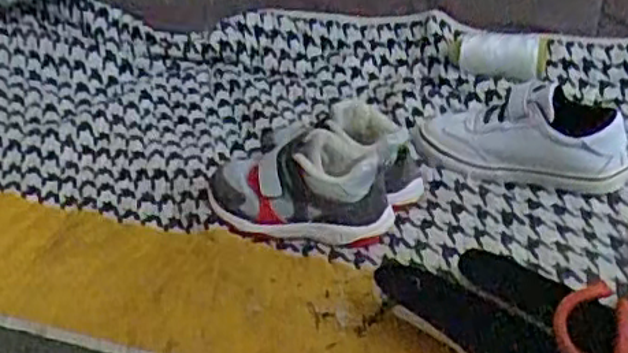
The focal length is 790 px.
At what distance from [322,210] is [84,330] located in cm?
19.6

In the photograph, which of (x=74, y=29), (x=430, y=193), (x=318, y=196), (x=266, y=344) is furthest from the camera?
(x=74, y=29)

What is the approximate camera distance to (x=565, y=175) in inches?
27.49

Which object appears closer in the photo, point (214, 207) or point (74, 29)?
point (214, 207)

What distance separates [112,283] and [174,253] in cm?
5.4

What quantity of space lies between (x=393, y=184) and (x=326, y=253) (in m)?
0.09

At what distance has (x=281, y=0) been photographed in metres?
1.09

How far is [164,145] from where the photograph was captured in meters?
0.81

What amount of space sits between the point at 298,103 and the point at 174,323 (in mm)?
425

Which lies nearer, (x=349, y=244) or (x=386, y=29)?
(x=349, y=244)

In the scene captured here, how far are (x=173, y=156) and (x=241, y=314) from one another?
282 millimetres

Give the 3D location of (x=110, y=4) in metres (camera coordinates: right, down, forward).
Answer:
(-0.265, -0.223, 1.049)

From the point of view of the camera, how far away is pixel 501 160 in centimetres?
70.6

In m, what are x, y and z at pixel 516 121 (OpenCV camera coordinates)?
(0.178, -0.049, 0.688)

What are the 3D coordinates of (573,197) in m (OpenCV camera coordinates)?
(0.230, 0.019, 0.690)

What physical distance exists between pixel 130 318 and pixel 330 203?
0.565ft

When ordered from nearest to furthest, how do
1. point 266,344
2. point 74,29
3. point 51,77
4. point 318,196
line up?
point 266,344 < point 318,196 < point 51,77 < point 74,29

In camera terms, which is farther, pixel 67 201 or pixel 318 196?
pixel 67 201

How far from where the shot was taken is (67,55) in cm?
98.9

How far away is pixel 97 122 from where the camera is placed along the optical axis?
2.846ft

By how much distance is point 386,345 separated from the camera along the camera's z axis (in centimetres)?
50.3

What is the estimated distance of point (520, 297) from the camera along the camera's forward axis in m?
0.54

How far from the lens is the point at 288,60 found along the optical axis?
1.02m
